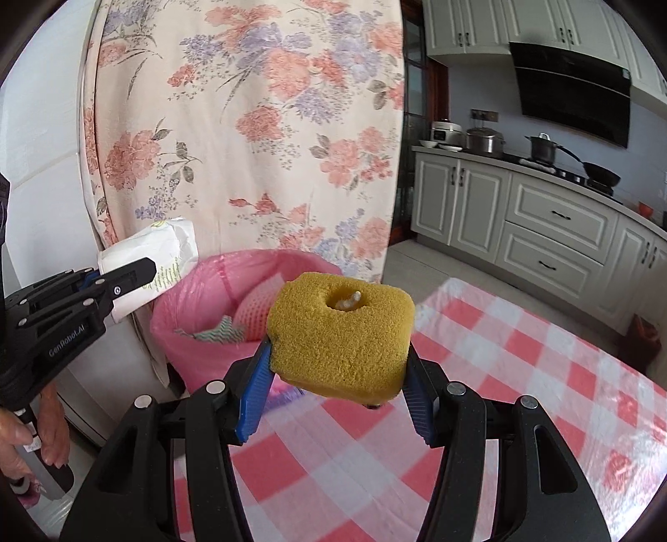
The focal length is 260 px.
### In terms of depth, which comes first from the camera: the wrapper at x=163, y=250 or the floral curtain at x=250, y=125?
The wrapper.

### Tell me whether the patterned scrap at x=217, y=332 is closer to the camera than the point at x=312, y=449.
no

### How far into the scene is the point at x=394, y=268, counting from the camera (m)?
1.724 meters, roughly.

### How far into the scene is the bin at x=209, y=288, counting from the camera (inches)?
14.6 inches or so.

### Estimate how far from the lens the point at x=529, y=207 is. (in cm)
Roughly 116.8 centimeters.

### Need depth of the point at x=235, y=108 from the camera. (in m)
It's 0.351 meters away.

